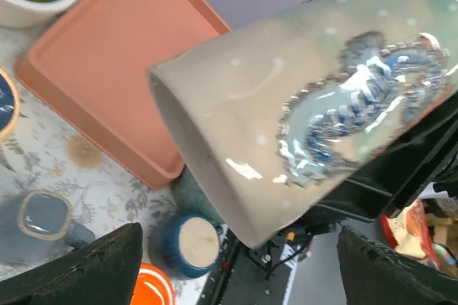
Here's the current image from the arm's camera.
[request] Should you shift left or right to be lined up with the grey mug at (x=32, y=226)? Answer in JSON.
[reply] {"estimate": "left"}
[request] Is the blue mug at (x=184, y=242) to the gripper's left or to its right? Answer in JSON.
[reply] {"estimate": "left"}
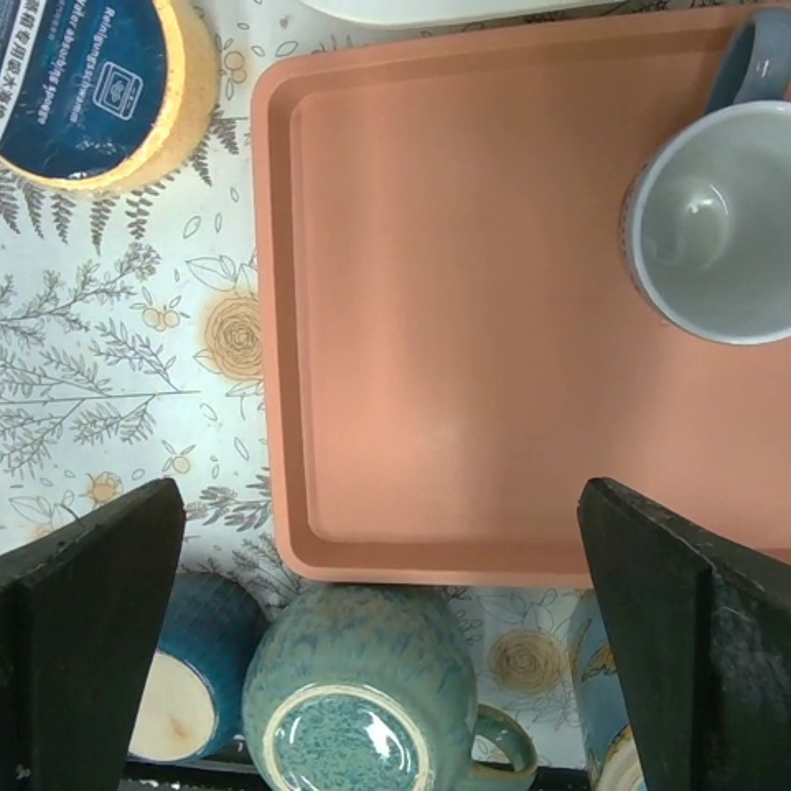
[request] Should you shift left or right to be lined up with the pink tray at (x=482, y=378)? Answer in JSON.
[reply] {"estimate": "right"}
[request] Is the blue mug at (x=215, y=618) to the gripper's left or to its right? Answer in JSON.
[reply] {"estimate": "left"}
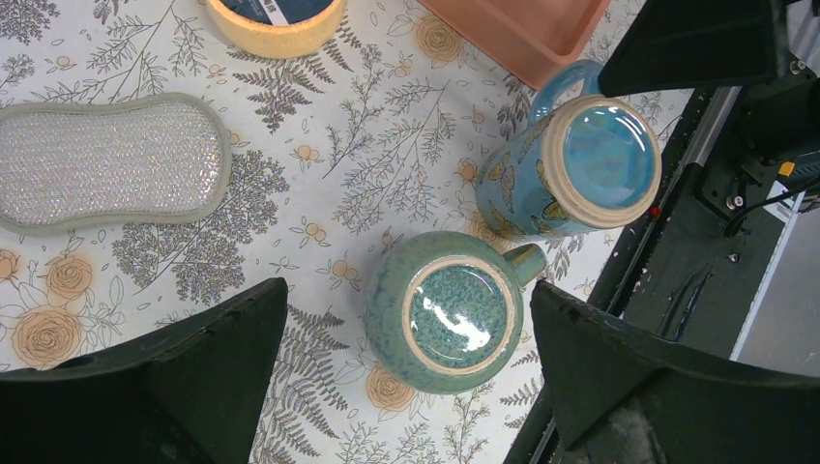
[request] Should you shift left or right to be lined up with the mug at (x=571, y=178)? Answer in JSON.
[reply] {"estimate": "right"}
